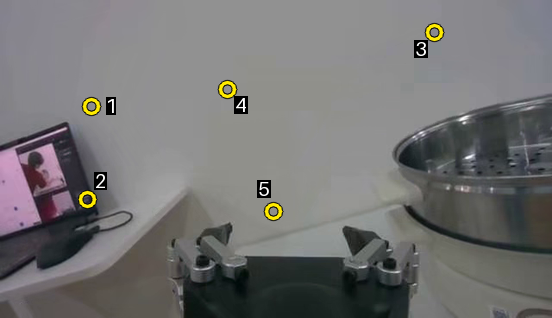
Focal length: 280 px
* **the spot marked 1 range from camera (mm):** 735
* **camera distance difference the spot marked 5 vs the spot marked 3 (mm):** 148
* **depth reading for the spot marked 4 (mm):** 686
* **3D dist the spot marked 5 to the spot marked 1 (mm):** 548
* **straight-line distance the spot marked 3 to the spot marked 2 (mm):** 938
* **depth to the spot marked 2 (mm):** 752
